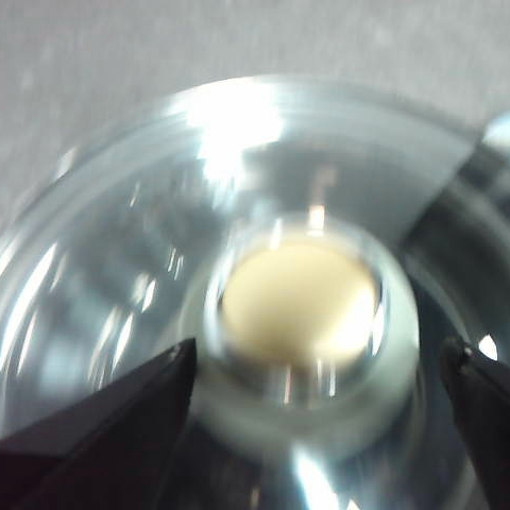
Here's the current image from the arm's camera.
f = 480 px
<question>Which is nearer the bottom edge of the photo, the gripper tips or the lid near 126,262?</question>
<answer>the gripper tips</answer>
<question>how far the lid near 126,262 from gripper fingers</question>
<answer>11.2 cm</answer>
